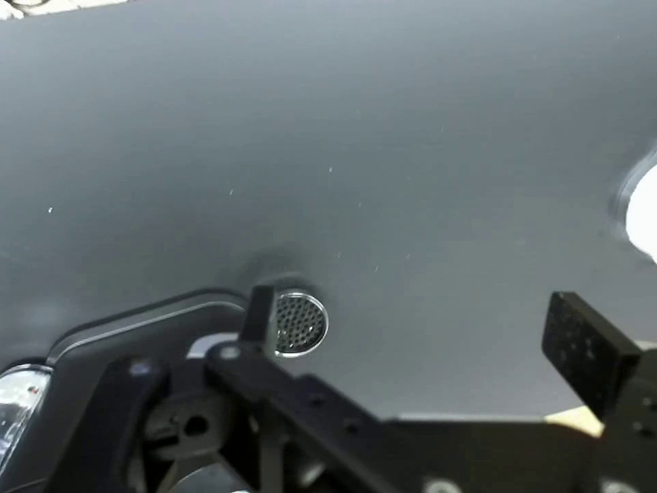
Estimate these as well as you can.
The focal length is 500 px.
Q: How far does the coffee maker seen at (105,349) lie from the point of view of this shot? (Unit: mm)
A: 595 mm.
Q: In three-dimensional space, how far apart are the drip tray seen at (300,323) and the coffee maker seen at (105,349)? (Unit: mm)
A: ~236 mm
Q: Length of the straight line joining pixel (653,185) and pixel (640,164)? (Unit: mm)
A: approx 35 mm
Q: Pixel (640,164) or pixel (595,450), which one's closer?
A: That's pixel (595,450).
